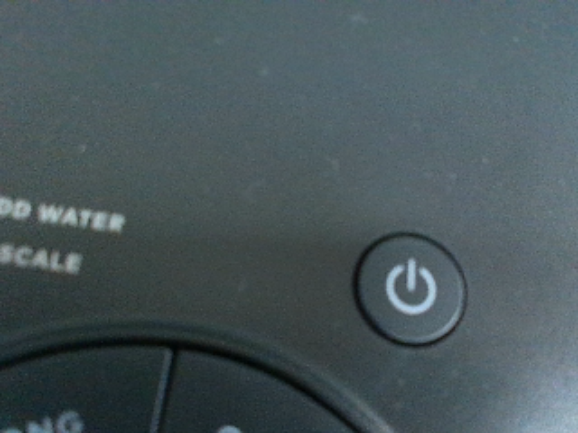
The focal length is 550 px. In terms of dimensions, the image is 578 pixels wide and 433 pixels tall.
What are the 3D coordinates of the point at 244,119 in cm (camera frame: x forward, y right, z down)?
(6.4, -0.6, -1.1)

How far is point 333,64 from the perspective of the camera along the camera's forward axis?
69mm

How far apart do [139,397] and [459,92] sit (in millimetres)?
51

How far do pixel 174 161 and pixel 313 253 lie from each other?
19 millimetres

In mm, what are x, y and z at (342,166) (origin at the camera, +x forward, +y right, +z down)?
(64, 5, -6)

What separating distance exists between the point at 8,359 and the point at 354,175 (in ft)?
0.131

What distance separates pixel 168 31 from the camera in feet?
0.220

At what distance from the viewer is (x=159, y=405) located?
5.2 cm

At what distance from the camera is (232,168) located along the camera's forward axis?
0.204ft

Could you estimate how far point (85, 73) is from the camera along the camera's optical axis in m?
0.064

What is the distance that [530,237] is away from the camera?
64mm

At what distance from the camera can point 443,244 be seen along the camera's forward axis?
62 millimetres

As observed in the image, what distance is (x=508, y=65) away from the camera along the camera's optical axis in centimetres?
7.2

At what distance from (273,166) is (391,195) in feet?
0.046

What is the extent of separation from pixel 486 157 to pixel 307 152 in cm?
2.2

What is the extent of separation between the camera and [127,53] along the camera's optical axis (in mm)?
65

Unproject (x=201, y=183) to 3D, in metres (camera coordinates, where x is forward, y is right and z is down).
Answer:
(0.061, -0.011, -0.004)

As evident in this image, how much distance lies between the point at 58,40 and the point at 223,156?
2.4 centimetres
